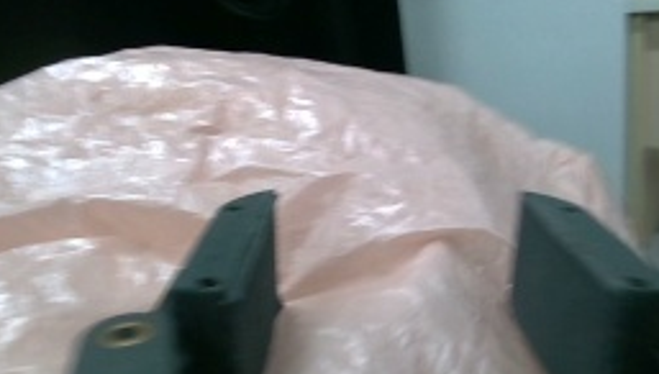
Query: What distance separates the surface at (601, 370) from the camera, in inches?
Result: Maybe 2.8 in.
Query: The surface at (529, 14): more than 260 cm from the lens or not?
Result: No.
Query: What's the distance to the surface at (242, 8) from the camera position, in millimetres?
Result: I'd estimate 1581 mm.
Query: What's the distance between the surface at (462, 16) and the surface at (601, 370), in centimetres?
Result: roughly 172.3 cm
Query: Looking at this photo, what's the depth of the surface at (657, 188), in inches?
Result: It's roughly 62.0 in from the lens.
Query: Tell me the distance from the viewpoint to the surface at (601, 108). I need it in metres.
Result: Its depth is about 1.471 m.
